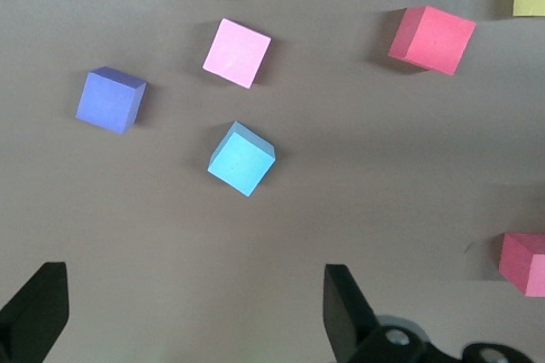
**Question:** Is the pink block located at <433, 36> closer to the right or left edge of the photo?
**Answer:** right

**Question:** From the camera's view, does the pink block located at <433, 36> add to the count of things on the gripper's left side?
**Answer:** no

